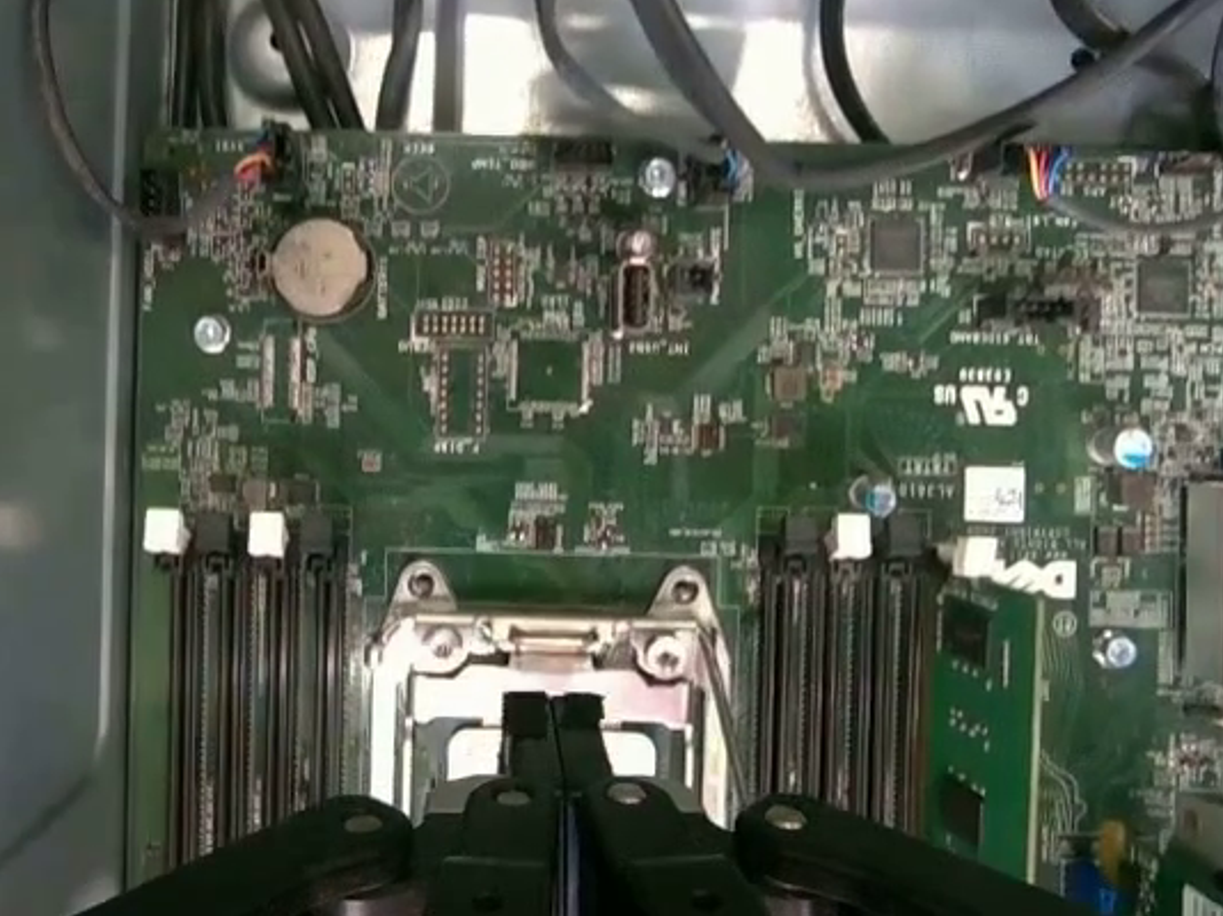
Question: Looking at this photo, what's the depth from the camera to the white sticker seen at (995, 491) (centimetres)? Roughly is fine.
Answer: I'd say 19 centimetres.

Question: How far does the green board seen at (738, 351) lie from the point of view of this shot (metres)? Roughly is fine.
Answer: Looks like 0.19 metres.

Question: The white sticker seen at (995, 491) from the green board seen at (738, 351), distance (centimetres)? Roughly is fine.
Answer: Close to 6 centimetres.

